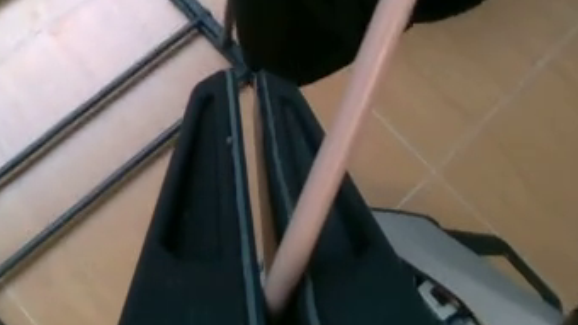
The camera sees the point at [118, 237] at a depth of 43.0 inches.
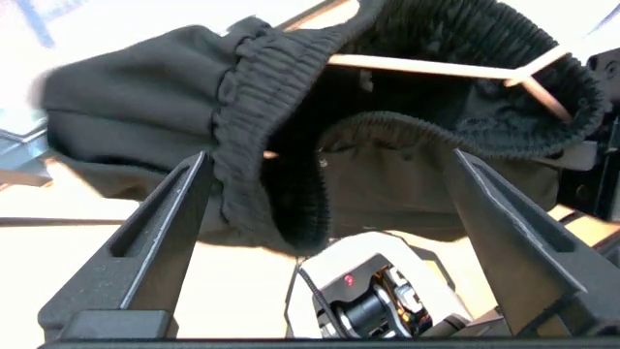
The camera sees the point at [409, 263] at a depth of 38.9 inches.
